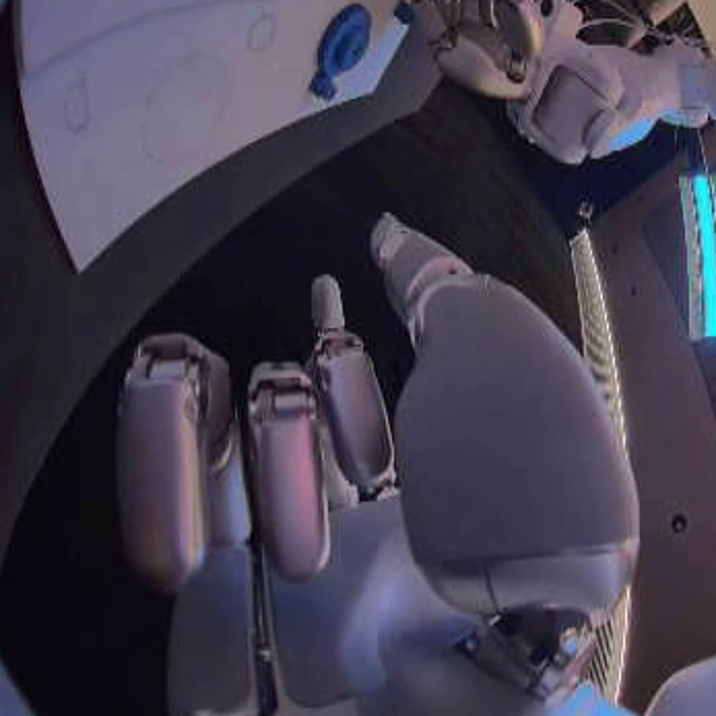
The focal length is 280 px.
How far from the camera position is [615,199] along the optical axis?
1714 mm

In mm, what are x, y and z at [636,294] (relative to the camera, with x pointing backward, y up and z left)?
(-1279, 337, -1926)

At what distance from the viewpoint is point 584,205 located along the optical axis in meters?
1.906

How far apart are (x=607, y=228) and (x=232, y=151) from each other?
9.746 ft

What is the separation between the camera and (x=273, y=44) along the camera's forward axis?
0.478 feet

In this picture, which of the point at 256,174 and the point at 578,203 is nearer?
the point at 256,174

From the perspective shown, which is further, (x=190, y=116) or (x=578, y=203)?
(x=578, y=203)

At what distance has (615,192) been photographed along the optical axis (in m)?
1.689

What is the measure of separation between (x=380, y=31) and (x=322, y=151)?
0.180 metres

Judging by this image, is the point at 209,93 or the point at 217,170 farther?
the point at 217,170

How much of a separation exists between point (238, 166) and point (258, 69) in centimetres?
9.9

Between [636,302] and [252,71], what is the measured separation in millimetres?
2266

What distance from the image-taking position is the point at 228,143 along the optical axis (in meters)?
0.191

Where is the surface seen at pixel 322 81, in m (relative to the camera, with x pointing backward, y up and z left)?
(-0.213, 0.208, 0.041)

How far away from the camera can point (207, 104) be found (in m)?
0.142

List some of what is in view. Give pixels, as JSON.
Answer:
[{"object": "board", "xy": [122, 25]}]

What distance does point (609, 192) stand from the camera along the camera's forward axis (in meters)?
1.723

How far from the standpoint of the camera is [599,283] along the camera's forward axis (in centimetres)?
167.7
